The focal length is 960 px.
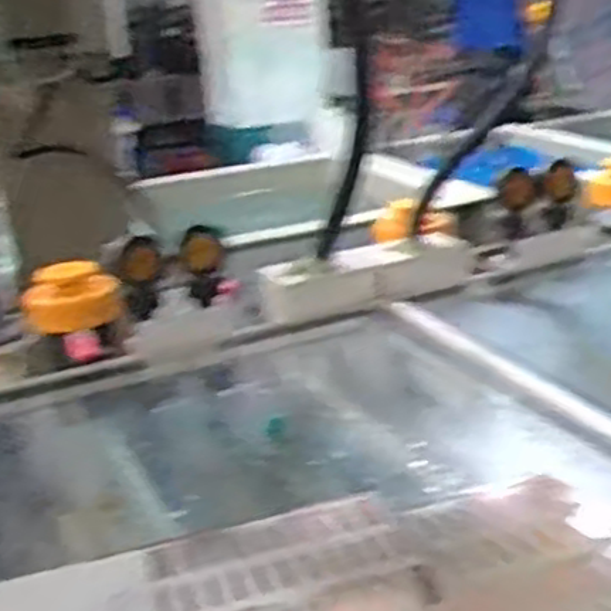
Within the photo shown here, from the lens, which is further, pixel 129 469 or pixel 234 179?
pixel 234 179

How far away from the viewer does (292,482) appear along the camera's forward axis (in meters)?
1.03

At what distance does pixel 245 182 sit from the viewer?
2869 mm

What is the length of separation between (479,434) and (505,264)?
656 mm

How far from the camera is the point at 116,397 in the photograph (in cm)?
125.7

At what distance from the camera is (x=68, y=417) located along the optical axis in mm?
1224

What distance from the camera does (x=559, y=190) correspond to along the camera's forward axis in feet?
5.29

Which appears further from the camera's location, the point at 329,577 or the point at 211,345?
the point at 211,345

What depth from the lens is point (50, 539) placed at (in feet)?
3.45

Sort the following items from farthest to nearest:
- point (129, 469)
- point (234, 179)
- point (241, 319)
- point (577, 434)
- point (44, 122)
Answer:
point (234, 179) → point (44, 122) → point (241, 319) → point (129, 469) → point (577, 434)

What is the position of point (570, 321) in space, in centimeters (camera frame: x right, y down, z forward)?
(37.4, 2.2, 132.9)

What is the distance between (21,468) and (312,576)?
545 mm

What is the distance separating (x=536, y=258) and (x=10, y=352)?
33.87 inches

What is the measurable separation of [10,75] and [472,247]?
1.24 metres

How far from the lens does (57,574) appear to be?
807 mm

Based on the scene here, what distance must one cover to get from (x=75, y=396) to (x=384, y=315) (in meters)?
0.47

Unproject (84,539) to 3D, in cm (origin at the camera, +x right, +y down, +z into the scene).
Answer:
(-26.1, 27.7, 113.4)

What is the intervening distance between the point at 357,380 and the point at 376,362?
0.04 meters

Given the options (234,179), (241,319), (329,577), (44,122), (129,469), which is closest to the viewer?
(329,577)

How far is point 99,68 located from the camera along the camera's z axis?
2327 mm

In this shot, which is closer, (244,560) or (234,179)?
(244,560)

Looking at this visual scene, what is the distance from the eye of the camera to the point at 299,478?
103.2cm

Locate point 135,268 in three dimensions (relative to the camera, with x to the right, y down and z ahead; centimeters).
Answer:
(-22.3, -4.8, 127.7)
